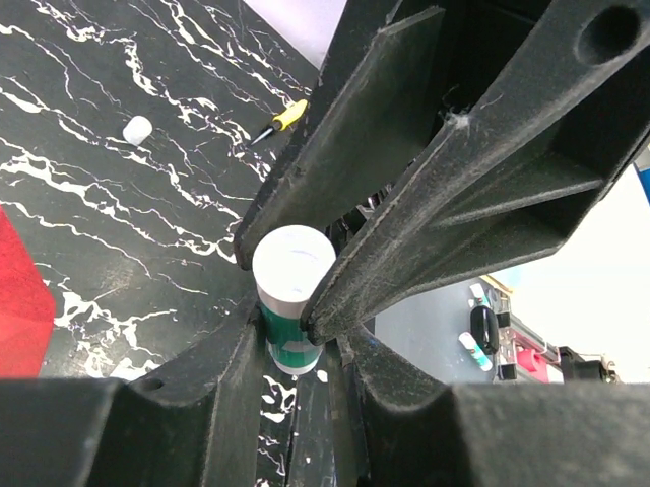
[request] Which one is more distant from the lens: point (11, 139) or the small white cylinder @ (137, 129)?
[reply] Farther: the small white cylinder @ (137, 129)
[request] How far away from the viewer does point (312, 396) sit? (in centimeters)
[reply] Close to 48.3 centimeters.
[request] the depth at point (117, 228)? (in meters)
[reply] 0.377 meters.
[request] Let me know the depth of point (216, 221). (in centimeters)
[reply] The camera is 46.1 centimeters from point (216, 221).
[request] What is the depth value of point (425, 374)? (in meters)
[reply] 0.082 meters, roughly.
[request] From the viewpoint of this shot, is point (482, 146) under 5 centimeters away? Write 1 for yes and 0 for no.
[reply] 0
